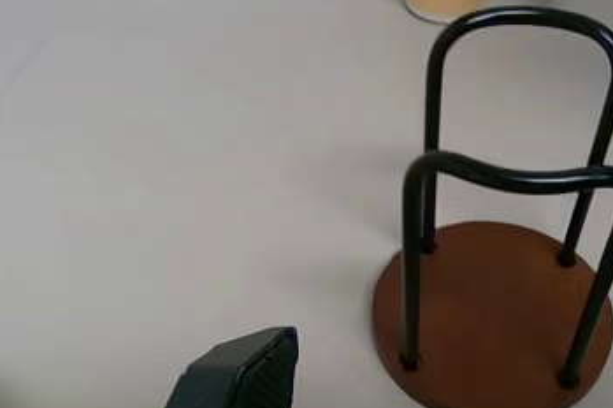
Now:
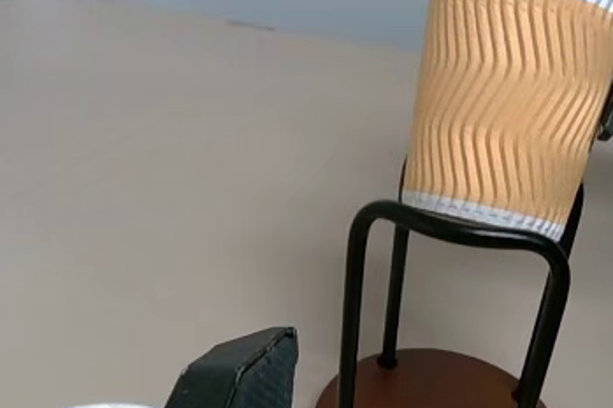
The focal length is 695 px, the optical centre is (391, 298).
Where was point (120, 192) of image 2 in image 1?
[84, 86]
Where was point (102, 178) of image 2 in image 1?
[58, 71]
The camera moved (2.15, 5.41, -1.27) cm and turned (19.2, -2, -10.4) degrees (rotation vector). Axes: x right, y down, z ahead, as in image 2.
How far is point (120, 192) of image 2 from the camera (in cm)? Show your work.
Match in image 1: (84, 86)
Lens distortion: small
With the camera's turn undone = (84, 86) rotated by (-19.2, 2, 10.4) degrees = (148, 279)
Parallax in y = 279 - 192 = 87 px
Pixels from centre = 279 - 298 = -19 px
Depth = (focal length * move down - pixels from centre * move ahead) / parallax = (695 * 5.41 - (-19) * (-1.27)) / 87 = (3759.95 - 24.13) / 87 = 3735.82 / 87 = 42.9 cm
